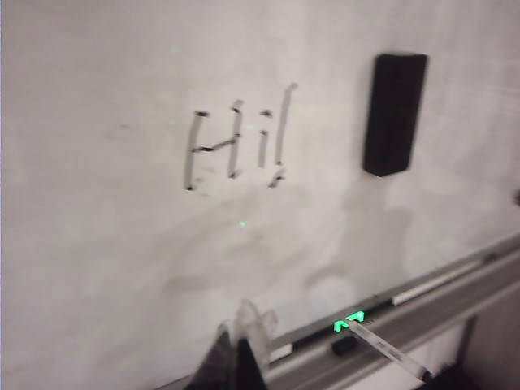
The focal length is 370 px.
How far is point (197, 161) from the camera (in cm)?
30.9
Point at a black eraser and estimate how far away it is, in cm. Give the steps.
Pixel: (398, 80)
Edges: (383, 176), (402, 54)
Size in the image = √((402 - 383)² + (176 - 54)²) = 123 px
Actual size ≈ 12.5 cm
Depth = focal length · actual size / size in the image = 370 · 12.5 / 123 = 37.6 cm
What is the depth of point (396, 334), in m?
0.520
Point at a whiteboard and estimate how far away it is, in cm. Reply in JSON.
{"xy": [127, 264], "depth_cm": 31.1}
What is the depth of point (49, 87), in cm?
23.5
